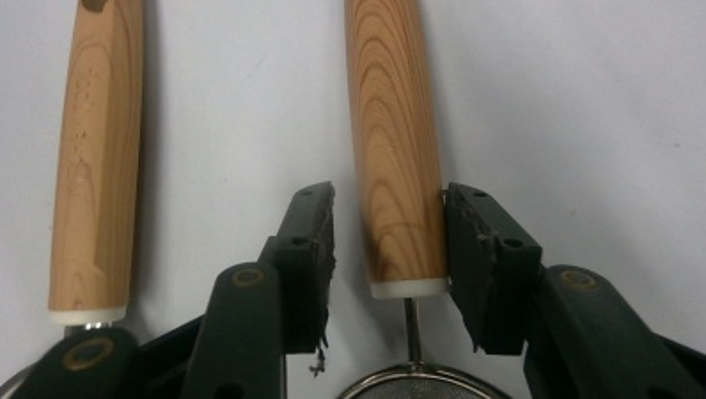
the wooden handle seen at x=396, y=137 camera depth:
11.1 cm.
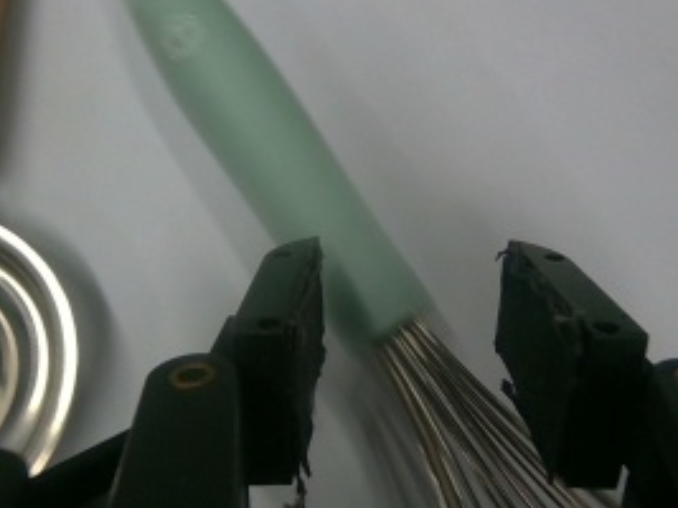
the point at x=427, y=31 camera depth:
16.3 cm.
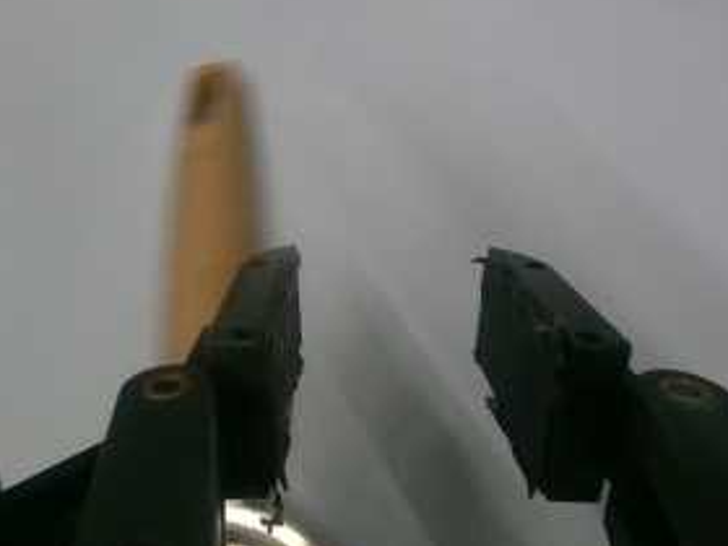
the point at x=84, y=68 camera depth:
19.9 cm.
